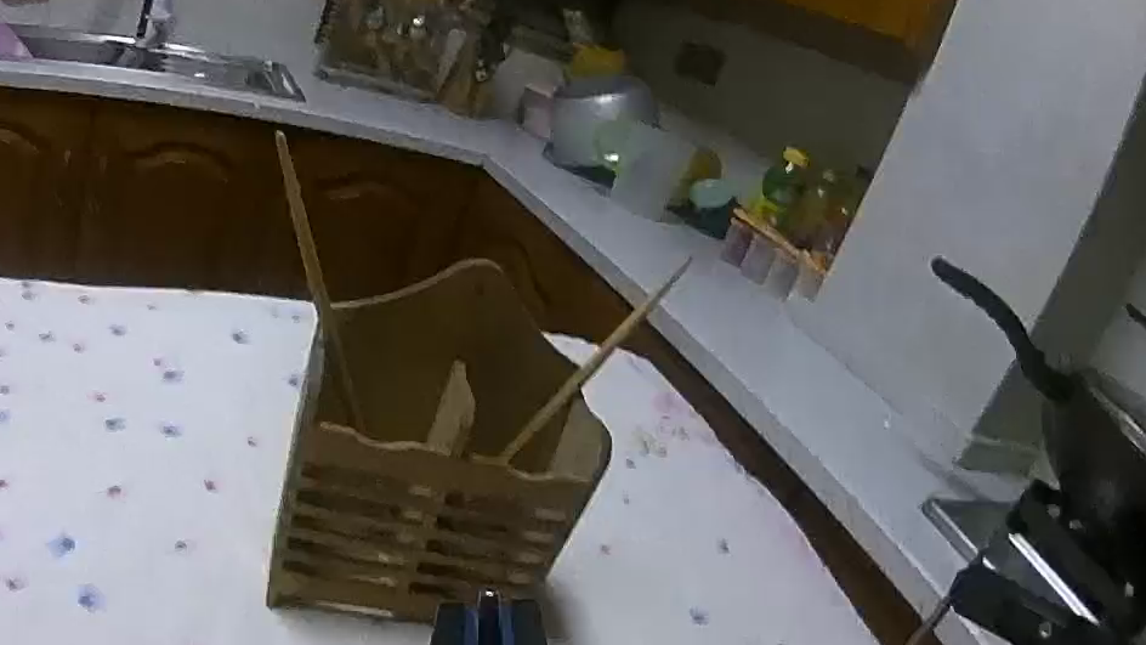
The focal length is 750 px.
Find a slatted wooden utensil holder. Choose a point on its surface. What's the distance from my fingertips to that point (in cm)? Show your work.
Where the fingertips would meet: pixel (477, 629), depth ≈ 13.1 cm
Slatted wooden utensil holder: pixel (403, 514), depth ≈ 35.6 cm
Ahead = object depth − fingertip depth = 35.6 − 13.1 = 22.5 cm
Right of the fingertips ≈ -3.6 cm
Down from the fingertips ≈ 0.4 cm
Straight-line distance = √(ahead² + right² + down²) = √(22.5² + (-3.6)² + 0.4²) = 22.8 cm
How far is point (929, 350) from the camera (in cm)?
85.3
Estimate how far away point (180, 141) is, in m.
1.13
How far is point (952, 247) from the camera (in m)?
0.82
